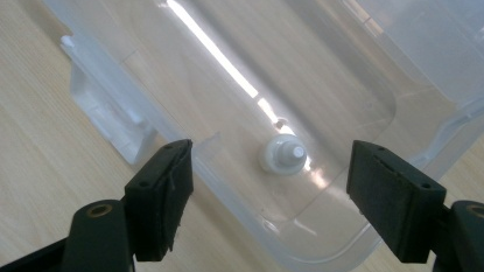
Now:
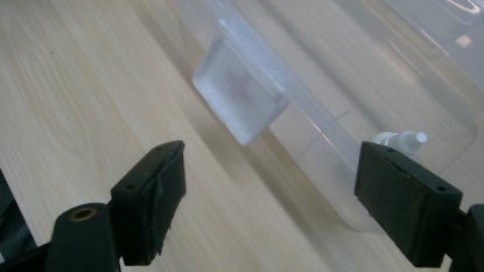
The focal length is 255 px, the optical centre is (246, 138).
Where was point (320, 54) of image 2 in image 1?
[235, 35]
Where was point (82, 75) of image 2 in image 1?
out of view
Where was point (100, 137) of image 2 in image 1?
[0, 153]
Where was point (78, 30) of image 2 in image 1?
out of view
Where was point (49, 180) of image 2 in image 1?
out of view
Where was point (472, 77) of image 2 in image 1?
[397, 50]
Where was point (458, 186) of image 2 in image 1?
hidden
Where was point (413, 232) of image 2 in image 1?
on the gripper
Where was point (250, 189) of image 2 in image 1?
hidden
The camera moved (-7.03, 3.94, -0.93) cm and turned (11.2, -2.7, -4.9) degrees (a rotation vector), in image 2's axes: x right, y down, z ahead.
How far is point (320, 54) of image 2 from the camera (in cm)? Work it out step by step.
In image 1: (235, 35)
Lens distortion: small
Without the rotation = (235, 35) rotated by (-11.2, 2.7, 4.9) degrees = (254, 89)
Parallax in x = 254 - 320 = -66 px
Pixels from centre = 254 - 246 = 8 px
Depth = (focal length × move right - pixels from centre × move ahead) / parallax = (255 × (-7.03) - 8 × (-0.93)) / (-66) = (-1792.65 - (-7.44)) / (-66) = -1785.21 / (-66) = 27.0 cm
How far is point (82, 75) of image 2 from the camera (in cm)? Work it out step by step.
In image 1: out of view, so can't triangulate
Depth by eye ≈ 25.0 cm
